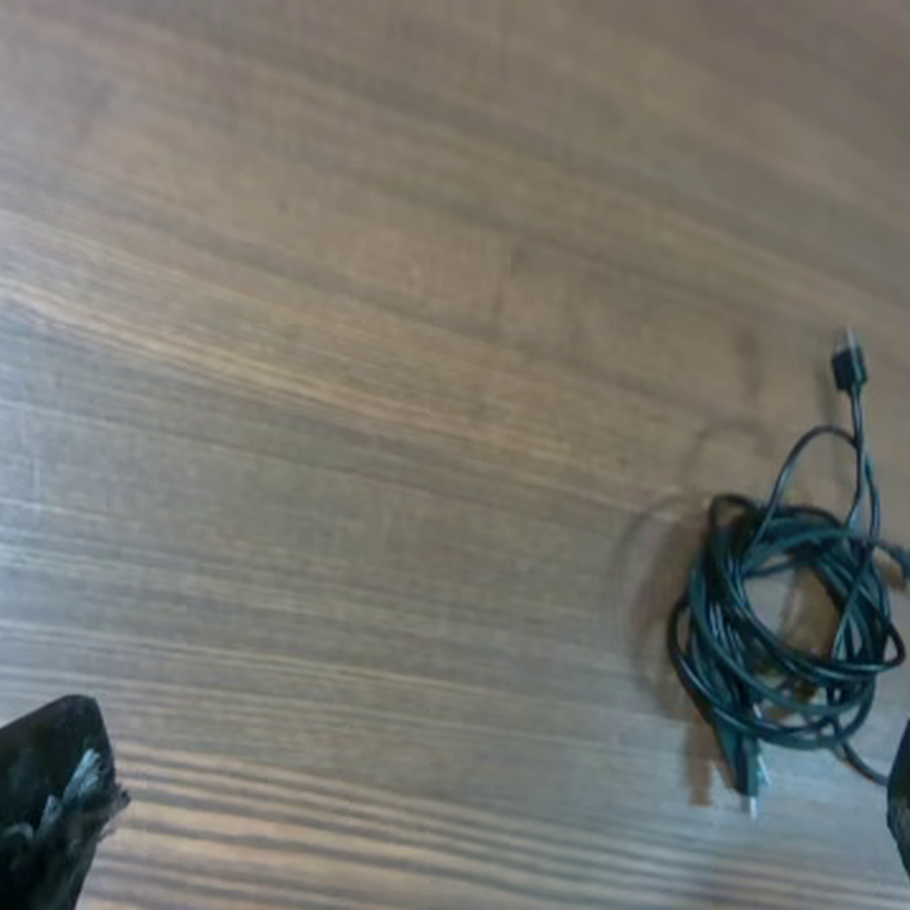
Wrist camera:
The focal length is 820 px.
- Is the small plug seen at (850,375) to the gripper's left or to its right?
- right
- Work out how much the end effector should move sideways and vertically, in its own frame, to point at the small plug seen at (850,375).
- right: 15.2 centimeters, down: 5.6 centimeters
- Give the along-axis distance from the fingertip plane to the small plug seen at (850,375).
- roughly 27.5 centimeters
